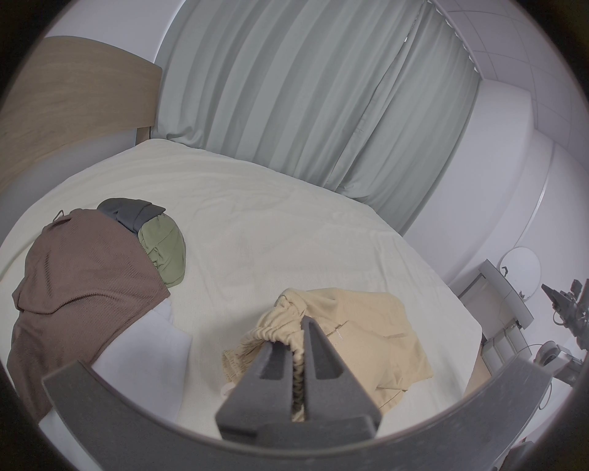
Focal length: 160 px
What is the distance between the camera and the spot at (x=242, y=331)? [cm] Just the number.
21.2
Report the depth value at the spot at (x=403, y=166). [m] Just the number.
1.307
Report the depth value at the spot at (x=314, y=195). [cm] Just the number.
97.8
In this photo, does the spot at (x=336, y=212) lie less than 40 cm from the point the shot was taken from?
no
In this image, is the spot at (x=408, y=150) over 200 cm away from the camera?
no
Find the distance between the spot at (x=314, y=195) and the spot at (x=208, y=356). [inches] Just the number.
37.3
